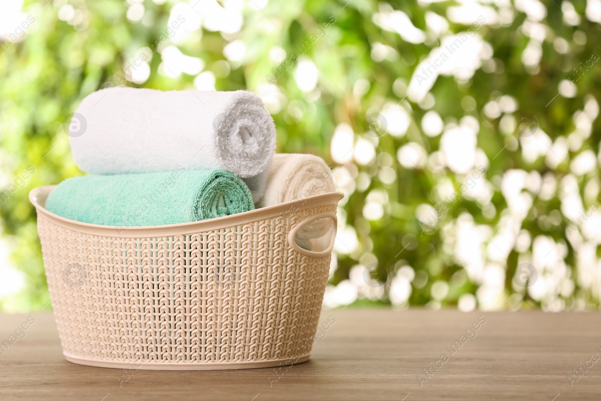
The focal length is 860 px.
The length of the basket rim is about 31.6 cm.
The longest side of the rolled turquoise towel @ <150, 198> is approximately 21.2 cm.
